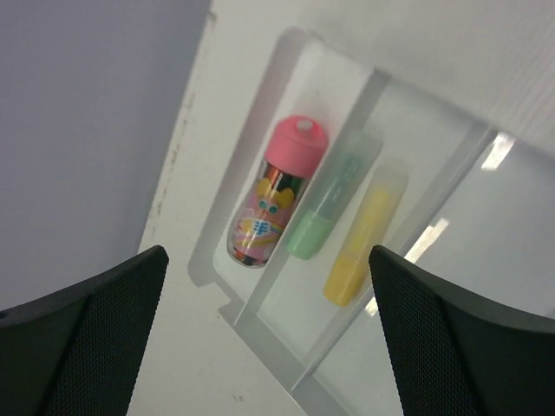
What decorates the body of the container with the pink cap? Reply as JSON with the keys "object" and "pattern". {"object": "container with pink cap", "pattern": "colourful cartoon-like print with yellow and pink shapes"}
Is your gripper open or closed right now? My gripper is open.
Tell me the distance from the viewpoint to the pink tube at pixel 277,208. 0.272 meters.
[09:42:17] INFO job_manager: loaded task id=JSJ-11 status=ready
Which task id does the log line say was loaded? The loaded task id is JSJ-11.
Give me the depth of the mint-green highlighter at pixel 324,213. 0.269 meters.
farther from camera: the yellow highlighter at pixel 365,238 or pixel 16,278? Pixel 16,278.
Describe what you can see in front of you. A pale, divided plastic tray sits at an angle on a light surface, seen from above between two dark gripper fingers. One compartment holds a small tube with a pink cap, and the next holds a mint-green stick and a yellow stick, both pen-like. The other visible compartment looks mostly empty, and a grey area fills the upper left.
